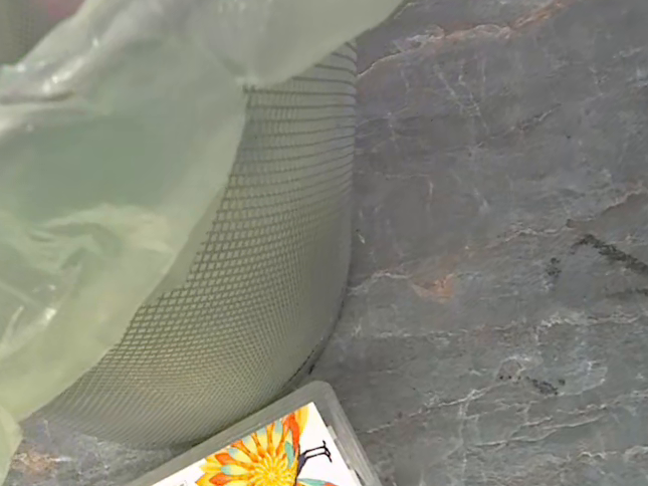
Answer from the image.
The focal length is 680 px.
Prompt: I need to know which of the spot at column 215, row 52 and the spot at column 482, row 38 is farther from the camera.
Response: spot at column 482, row 38

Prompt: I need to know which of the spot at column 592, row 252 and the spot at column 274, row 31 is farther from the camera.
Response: spot at column 592, row 252

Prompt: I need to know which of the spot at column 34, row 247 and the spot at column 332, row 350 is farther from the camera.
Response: spot at column 332, row 350

